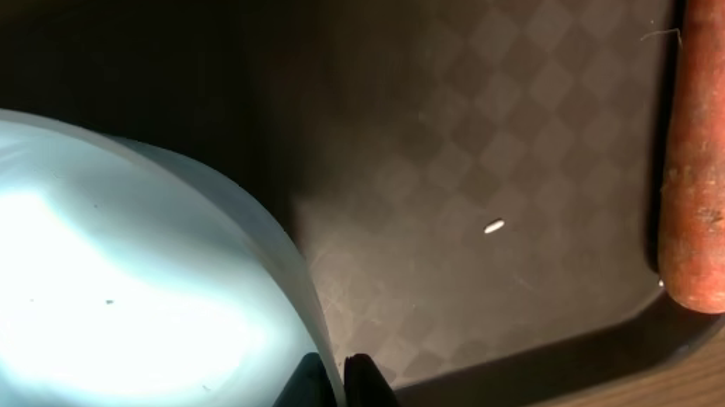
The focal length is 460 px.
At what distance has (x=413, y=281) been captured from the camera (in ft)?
0.502

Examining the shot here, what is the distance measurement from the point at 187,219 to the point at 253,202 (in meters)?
0.019

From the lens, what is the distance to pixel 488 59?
0.138 m

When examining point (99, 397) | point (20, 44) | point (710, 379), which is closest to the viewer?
point (20, 44)

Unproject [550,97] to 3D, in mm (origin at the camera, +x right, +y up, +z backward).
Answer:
(58, 33, -145)

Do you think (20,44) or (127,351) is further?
(127,351)

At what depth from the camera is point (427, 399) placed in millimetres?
161

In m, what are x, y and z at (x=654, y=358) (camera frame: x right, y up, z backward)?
(0.105, -0.056, -0.170)

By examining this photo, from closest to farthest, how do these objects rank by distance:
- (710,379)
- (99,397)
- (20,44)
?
1. (20,44)
2. (99,397)
3. (710,379)

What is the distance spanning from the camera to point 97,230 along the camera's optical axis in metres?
0.121

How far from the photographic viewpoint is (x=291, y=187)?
5.31 inches

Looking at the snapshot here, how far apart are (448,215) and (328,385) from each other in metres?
0.083

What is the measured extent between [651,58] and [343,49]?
9.8 cm

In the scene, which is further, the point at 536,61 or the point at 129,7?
the point at 536,61

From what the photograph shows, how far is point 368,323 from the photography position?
153 millimetres

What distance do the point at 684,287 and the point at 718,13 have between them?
3.30 inches

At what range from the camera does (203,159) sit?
126 millimetres

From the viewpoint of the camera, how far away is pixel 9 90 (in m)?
0.111

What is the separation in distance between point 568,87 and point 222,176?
108 mm

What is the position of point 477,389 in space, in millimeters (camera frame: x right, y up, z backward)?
(40, -66, -163)

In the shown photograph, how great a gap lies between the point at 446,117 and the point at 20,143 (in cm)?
11.3

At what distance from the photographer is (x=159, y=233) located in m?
0.122

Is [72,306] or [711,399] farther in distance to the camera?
[711,399]
